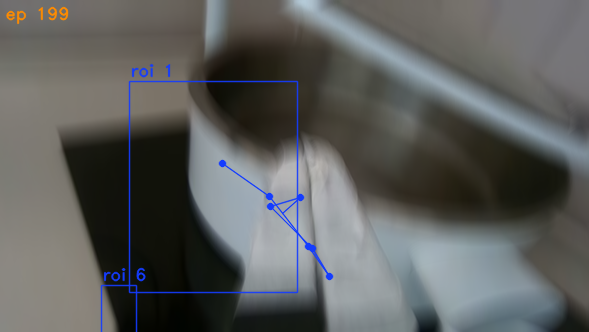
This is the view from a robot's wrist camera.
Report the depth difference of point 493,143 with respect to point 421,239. around 170 mm
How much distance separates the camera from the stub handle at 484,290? around 193 mm
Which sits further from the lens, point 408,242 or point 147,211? point 147,211
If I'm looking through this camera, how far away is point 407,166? around 433 mm
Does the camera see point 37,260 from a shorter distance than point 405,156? yes
